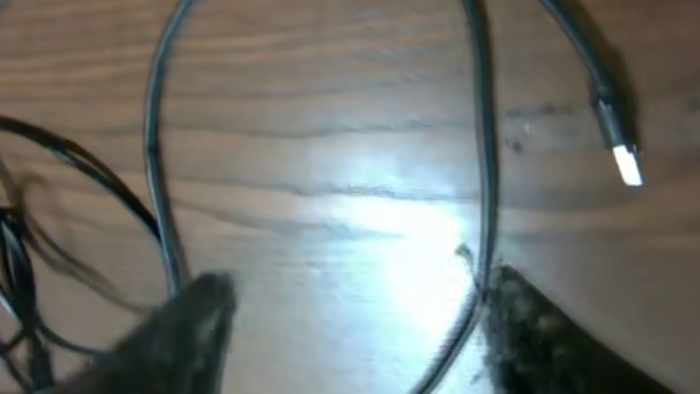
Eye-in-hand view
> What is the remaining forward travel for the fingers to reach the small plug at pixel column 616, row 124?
6.7 centimeters
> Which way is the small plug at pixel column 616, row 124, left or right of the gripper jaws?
right
